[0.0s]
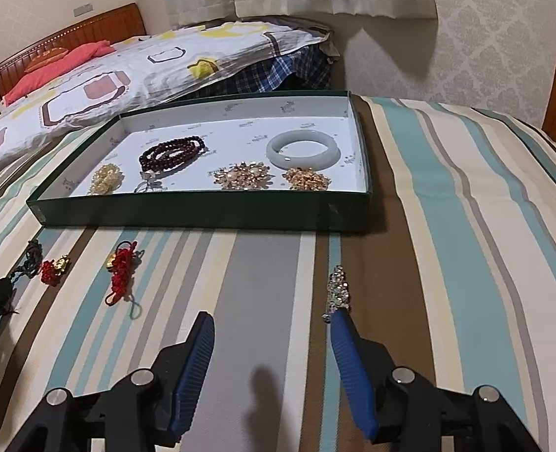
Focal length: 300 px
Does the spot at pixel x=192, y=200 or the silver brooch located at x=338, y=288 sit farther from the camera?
The spot at pixel x=192, y=200

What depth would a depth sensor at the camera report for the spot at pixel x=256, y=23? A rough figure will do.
0.96 m

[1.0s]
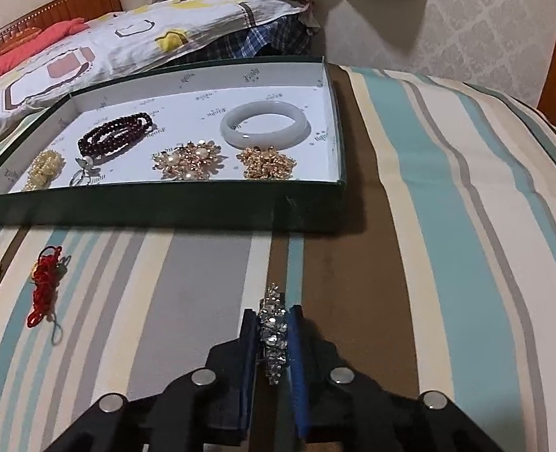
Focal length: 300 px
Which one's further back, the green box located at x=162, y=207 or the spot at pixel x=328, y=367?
The green box located at x=162, y=207

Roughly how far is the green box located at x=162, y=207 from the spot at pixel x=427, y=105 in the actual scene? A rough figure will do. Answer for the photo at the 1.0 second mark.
0.26 m

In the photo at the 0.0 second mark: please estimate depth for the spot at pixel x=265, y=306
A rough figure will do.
0.17 m

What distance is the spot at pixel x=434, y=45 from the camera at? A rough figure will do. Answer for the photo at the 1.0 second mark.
0.59 m

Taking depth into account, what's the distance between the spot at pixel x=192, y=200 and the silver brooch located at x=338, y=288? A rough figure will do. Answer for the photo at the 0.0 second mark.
0.11 m

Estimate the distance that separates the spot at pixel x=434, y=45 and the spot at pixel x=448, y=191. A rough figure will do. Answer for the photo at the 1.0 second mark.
0.67 m

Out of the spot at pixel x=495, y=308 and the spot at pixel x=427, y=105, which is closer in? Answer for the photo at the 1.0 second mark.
The spot at pixel x=495, y=308

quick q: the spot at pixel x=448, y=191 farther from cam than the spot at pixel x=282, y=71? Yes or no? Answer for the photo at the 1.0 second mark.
No

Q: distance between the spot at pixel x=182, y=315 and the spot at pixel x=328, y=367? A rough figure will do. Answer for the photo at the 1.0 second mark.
0.08 m

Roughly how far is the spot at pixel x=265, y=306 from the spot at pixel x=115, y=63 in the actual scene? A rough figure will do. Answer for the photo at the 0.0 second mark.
1.11 m

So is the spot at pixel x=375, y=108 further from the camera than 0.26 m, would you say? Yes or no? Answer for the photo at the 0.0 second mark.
Yes

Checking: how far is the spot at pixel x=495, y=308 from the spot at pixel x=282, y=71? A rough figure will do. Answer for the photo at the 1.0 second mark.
0.28 m

